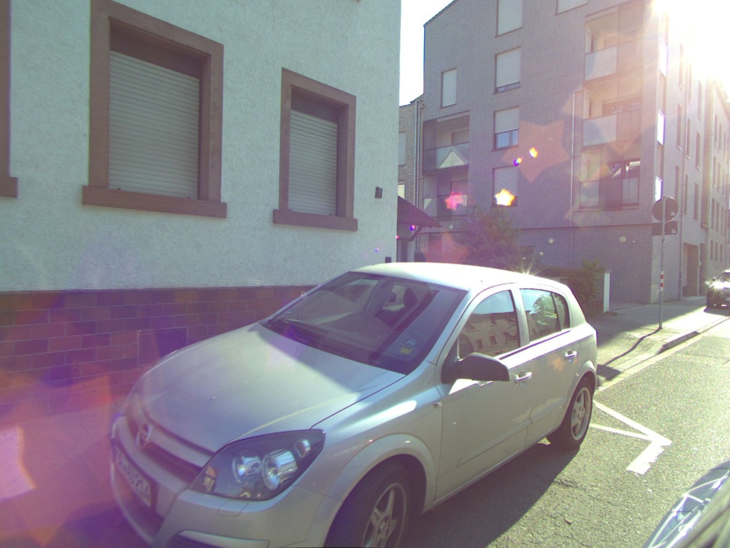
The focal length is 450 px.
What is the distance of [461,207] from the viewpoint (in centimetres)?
2555

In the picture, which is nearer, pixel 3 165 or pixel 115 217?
pixel 3 165

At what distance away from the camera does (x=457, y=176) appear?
27.8m

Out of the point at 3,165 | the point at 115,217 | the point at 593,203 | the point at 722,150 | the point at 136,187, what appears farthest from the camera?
the point at 722,150

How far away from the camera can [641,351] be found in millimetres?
8764

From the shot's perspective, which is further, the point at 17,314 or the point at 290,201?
the point at 290,201

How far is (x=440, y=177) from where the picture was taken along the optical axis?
28489 mm

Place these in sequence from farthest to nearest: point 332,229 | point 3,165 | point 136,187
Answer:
1. point 332,229
2. point 136,187
3. point 3,165

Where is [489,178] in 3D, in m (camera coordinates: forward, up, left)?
(24.39, 4.86, -6.50)

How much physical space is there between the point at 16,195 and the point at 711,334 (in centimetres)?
1394

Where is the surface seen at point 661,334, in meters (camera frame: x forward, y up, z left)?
(10.10, -1.23, -6.28)

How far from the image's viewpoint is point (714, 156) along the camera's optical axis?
3171cm

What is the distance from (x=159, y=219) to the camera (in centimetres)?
446

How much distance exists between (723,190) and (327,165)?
132 feet

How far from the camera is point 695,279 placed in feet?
96.9

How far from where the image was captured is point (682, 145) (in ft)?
76.3

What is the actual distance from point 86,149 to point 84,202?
1.52ft

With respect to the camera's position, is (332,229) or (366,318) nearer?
(366,318)

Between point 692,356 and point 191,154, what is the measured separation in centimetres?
889

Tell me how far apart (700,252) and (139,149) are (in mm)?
33800

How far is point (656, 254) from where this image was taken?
1972 centimetres

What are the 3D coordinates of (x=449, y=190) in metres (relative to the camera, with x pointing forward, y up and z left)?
(28.30, 4.97, -5.12)

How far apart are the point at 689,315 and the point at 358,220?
13905mm
